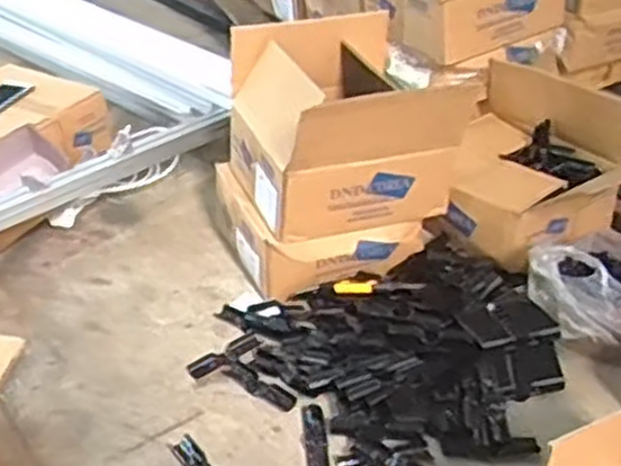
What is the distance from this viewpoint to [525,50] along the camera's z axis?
1.718 metres

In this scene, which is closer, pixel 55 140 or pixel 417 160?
pixel 417 160

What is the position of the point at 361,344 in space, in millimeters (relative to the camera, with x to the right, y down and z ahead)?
(76, 167, 1322)

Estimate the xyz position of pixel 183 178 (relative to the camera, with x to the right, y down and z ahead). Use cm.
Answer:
(-26.3, -11.3, 180.1)

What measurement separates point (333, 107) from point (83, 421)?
1.881 feet

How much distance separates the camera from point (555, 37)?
1.754 metres

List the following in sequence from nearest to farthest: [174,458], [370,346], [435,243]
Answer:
[174,458], [370,346], [435,243]

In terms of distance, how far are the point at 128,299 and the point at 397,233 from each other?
470 mm

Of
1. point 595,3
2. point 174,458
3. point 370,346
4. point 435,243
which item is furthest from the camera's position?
point 595,3

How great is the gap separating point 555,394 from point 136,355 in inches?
25.04

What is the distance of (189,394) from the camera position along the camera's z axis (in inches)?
51.42

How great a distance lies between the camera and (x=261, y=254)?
4.706ft

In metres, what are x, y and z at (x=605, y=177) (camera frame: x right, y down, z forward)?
(0.538, -0.102, 1.621)

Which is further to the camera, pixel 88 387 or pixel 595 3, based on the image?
pixel 595 3

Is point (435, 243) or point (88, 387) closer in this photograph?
point (88, 387)

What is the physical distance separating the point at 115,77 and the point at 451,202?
3.115ft

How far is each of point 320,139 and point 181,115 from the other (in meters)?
0.650

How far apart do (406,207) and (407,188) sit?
0.047 meters

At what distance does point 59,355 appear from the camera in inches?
53.86

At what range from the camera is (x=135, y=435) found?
1.219 meters

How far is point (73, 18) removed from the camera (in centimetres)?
231.1

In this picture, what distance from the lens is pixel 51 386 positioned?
131.6 cm

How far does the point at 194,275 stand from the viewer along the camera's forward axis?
153.7 cm
